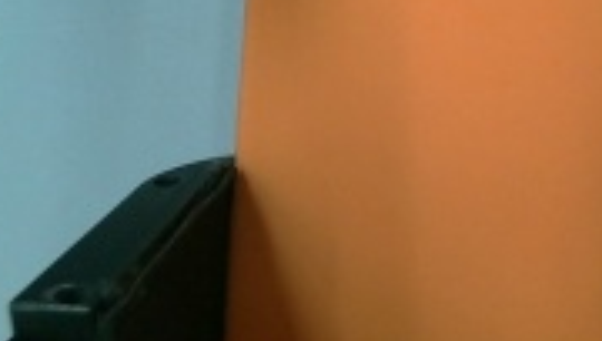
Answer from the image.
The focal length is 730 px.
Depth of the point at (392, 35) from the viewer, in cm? 8.4
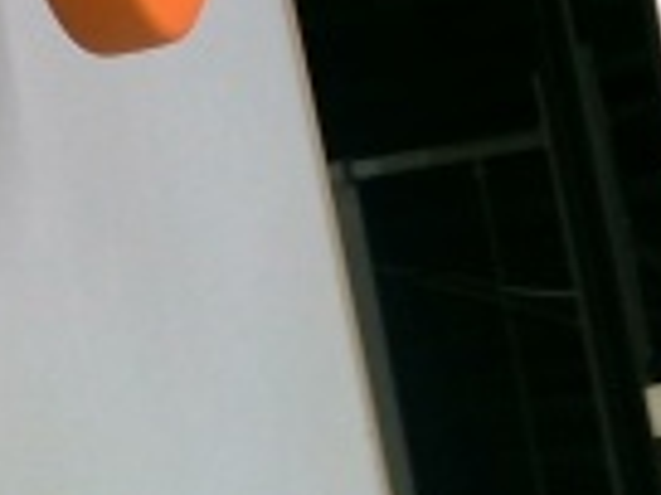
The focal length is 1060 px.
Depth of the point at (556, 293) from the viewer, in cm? 156.8
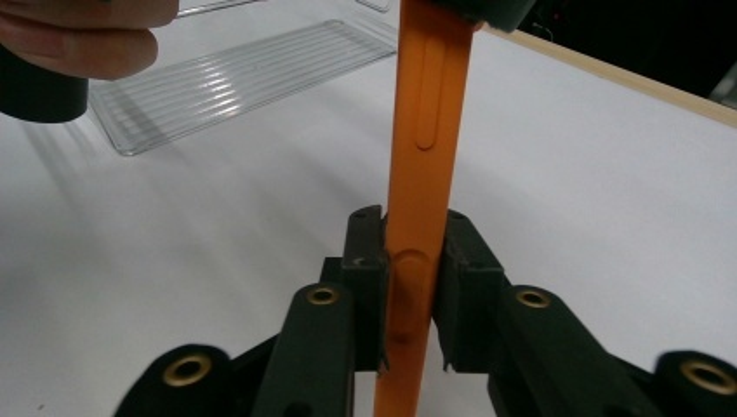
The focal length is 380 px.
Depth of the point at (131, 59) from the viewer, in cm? 12.2
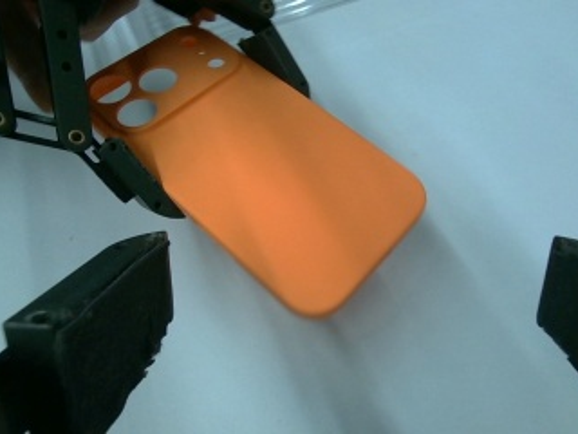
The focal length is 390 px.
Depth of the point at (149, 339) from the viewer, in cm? 7.3
